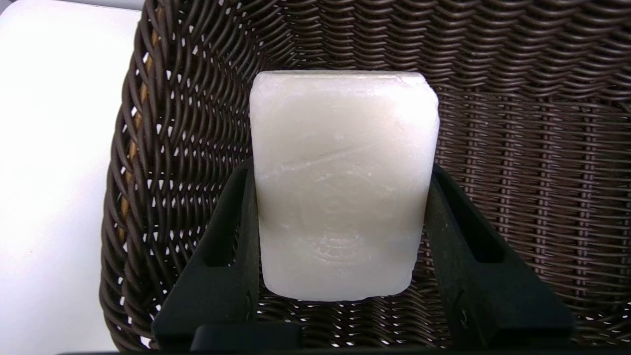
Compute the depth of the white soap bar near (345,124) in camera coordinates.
13.0cm

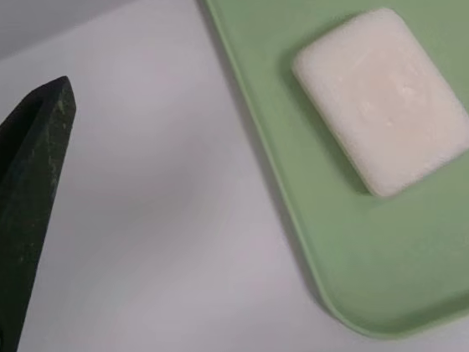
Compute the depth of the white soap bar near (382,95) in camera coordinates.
26.6cm

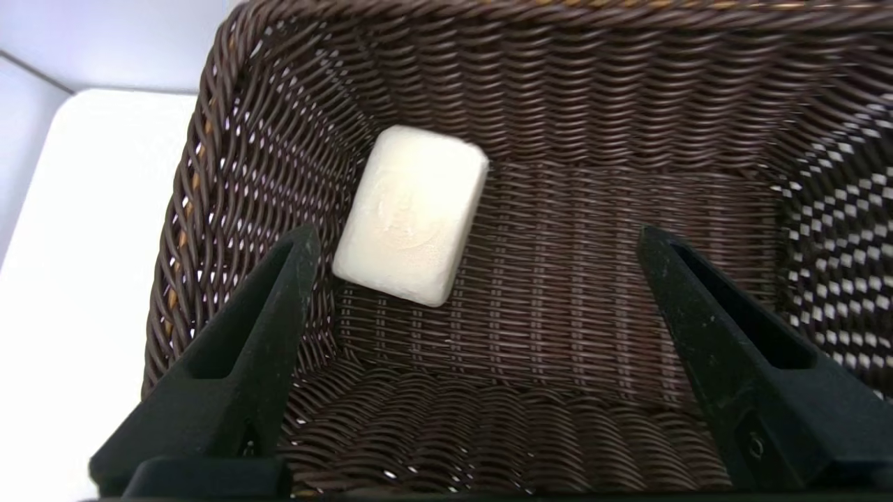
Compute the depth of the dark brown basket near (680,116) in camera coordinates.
20.8cm

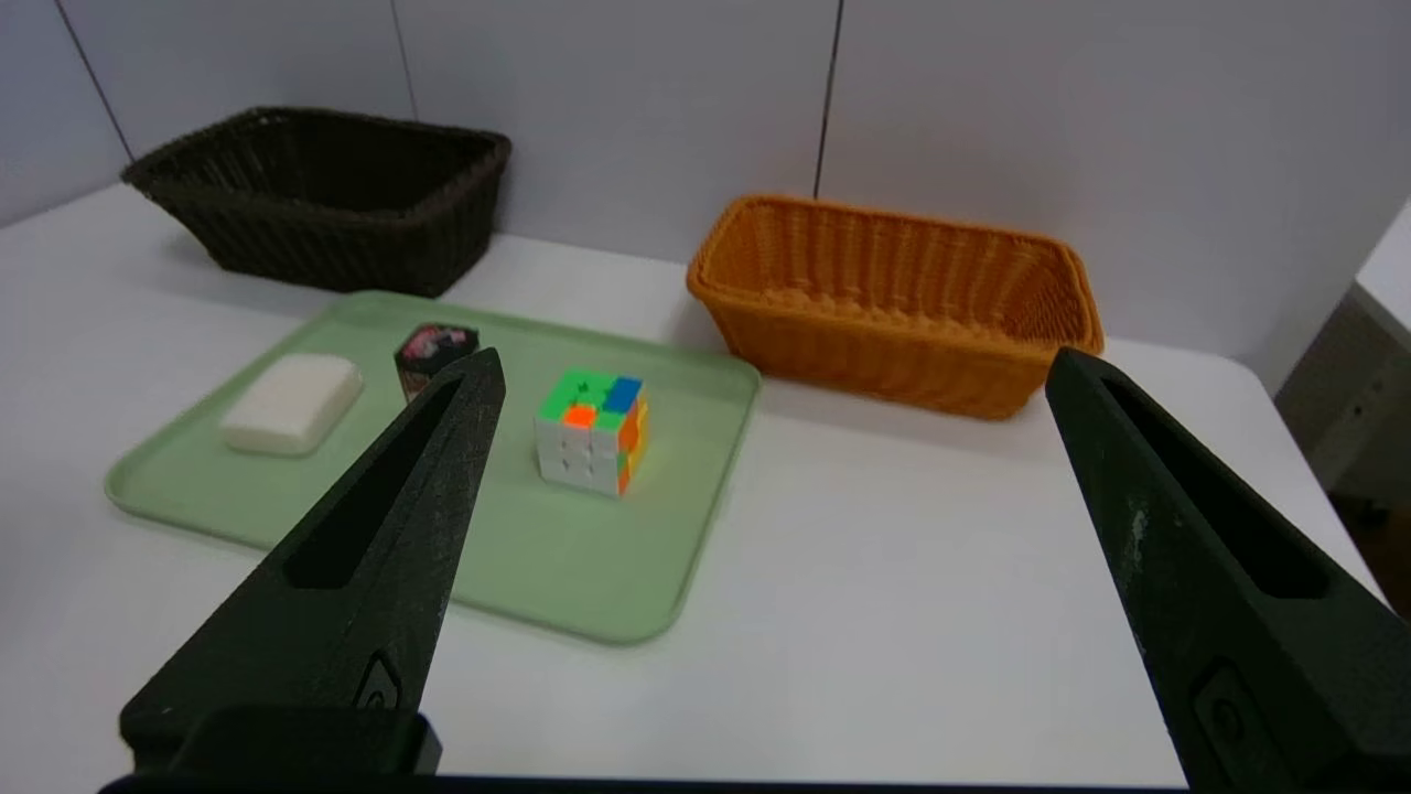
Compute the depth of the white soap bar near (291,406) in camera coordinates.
48.0cm

